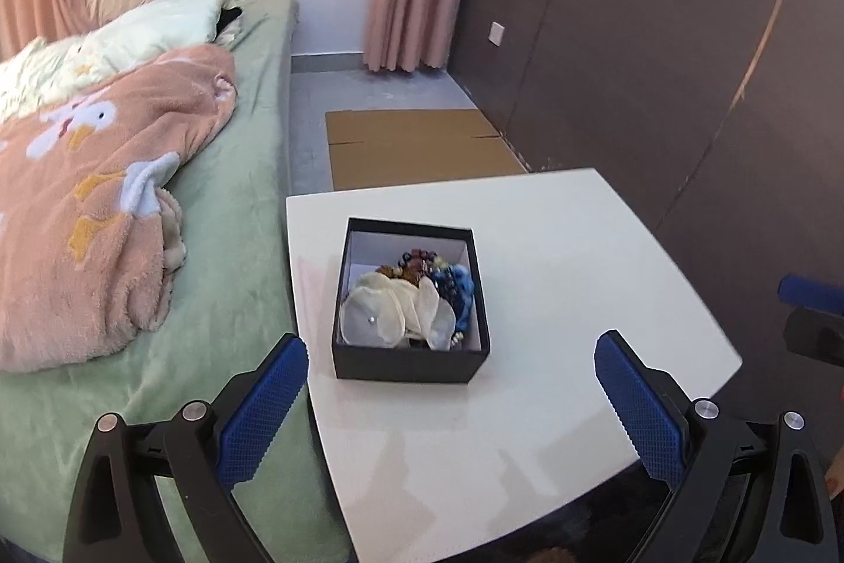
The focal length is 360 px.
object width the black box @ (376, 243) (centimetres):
10.9
